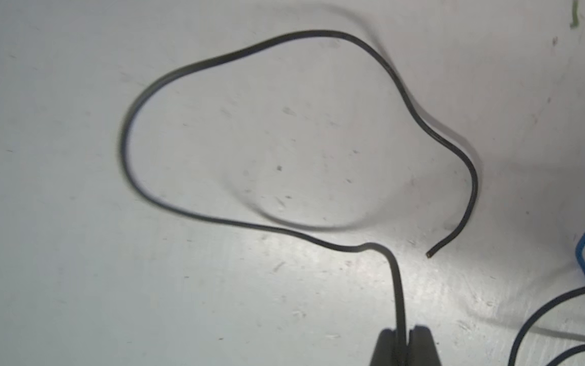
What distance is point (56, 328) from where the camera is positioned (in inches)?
9.72

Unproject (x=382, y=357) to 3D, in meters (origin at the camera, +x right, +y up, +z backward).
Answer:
(0.021, -0.038, -0.079)

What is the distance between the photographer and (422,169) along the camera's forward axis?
0.139 meters

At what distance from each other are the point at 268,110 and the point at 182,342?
0.123 meters

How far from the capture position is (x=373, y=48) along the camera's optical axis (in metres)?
0.143

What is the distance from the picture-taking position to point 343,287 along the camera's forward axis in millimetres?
162

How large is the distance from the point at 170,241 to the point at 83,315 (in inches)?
2.93

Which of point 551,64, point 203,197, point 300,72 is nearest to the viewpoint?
point 551,64

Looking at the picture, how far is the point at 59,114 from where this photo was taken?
23.1cm

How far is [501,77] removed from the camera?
12.0 cm

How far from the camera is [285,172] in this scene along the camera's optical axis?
0.168m

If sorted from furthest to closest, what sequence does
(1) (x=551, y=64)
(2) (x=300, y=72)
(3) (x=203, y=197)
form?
(3) (x=203, y=197), (2) (x=300, y=72), (1) (x=551, y=64)

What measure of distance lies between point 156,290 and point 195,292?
2.5 centimetres

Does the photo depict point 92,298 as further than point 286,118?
Yes

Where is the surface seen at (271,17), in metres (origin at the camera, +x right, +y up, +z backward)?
(-0.009, 0.074, -0.163)

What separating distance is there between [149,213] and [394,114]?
0.140 m

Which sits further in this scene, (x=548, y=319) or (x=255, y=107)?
(x=255, y=107)

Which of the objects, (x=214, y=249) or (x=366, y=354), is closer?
(x=366, y=354)

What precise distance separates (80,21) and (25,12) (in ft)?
0.134

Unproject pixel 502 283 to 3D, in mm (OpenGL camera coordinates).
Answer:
(87, -40, -128)

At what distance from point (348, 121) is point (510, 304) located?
10.1 cm

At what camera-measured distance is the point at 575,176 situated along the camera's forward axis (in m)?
0.111

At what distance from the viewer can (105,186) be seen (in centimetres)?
22.0
